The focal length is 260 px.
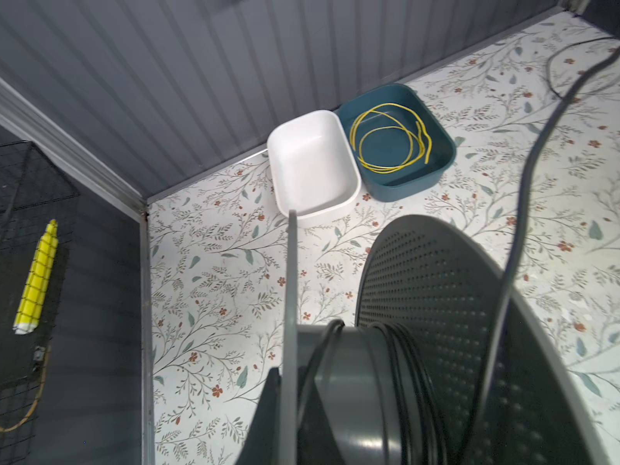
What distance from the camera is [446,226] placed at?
0.366 feet

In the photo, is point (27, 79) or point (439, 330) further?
point (27, 79)

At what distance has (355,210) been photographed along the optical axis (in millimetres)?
539

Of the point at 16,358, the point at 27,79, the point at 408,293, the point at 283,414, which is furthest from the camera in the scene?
the point at 27,79

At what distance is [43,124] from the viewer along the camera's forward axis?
46.4cm

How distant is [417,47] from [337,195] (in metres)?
0.41

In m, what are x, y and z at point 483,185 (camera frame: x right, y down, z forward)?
(0.319, -0.083, 0.516)

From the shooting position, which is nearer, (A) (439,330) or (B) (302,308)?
(A) (439,330)

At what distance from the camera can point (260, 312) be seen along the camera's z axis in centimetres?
48.4

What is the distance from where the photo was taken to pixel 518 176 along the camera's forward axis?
1.674 feet

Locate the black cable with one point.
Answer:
[422,382]

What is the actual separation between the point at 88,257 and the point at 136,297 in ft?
0.44

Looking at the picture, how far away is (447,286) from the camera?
0.11 m

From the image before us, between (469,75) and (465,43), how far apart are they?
0.12 meters

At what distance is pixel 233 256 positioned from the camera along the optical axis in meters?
0.55

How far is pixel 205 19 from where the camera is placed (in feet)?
1.48

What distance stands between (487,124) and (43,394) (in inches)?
34.77

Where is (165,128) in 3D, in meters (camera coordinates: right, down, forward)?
(-0.333, -0.223, 0.573)
